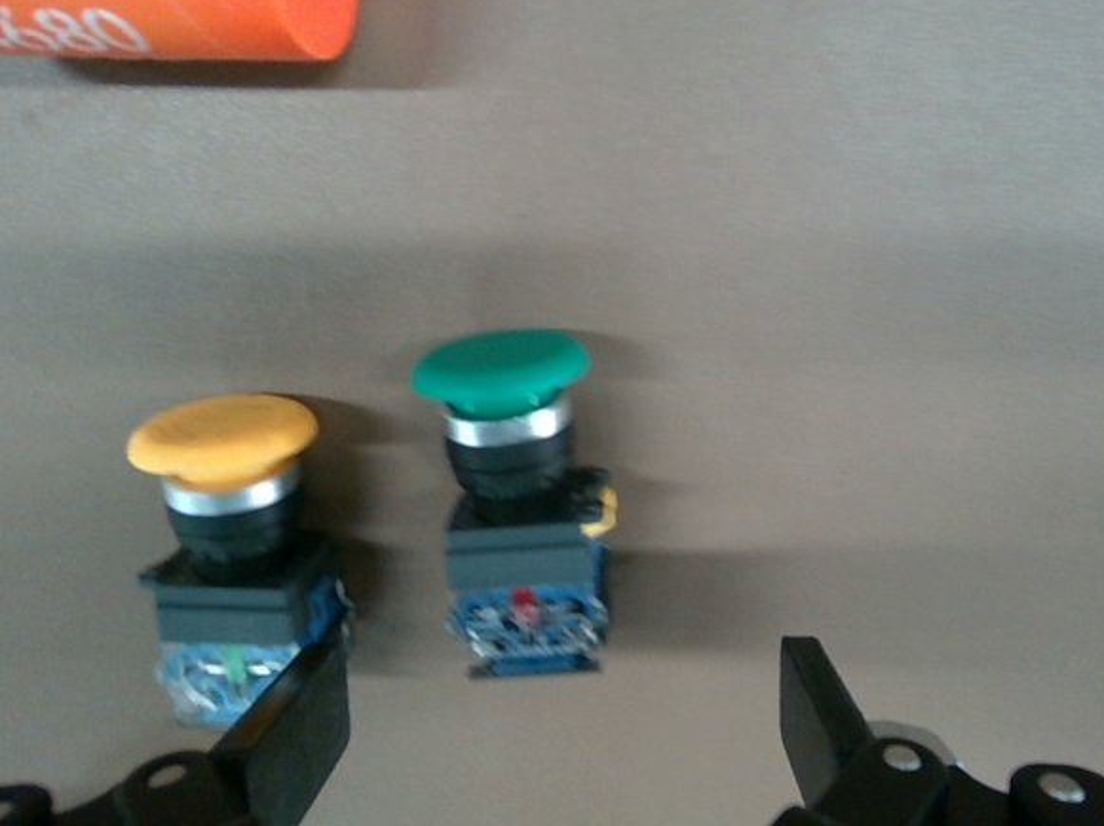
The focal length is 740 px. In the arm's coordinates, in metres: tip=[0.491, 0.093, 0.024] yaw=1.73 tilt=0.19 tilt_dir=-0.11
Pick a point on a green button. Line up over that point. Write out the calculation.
Green button: at (513, 485)
Going straight down, the gripper lands at: (572, 633)
Offset right in the picture ≈ -0.012 m
Offset up in the picture ≈ 0.038 m
Picture right, in the arm's axes = (cos(yaw), sin(yaw)) = (cos(1.73), sin(1.73)) = (-0.159, 0.987)
Picture up, in the arm's axes = (-sin(yaw), cos(yaw)) = (-0.987, -0.159)
Move = offset right × picture right + offset up × picture up = -0.012 × (-0.159, 0.987) + 0.038 × (-0.987, -0.159) = (-0.036, -0.018) m
Target = tip + move = (0.491, 0.093) + (-0.036, -0.018) = (0.455, 0.075) m
Distance to move = √((-0.036)² + (-0.018)²) = 0.040 m
Lined up before moving (within 0.02 m)? 0.040 ≥ 0.02, so no
